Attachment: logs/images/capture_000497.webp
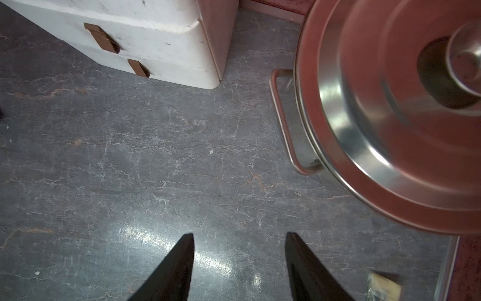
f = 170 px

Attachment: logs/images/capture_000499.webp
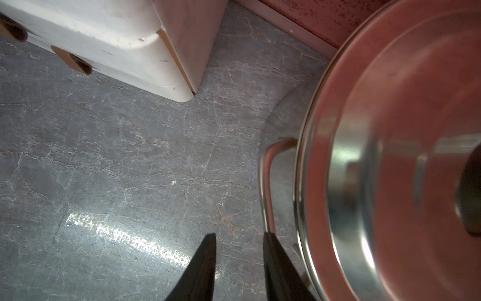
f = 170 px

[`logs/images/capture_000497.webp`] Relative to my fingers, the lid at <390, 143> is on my right.
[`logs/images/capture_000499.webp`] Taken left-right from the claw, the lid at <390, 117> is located 9 cm right.
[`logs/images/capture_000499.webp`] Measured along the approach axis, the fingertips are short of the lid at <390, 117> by 4 cm.
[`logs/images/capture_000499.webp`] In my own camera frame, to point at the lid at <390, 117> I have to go up.
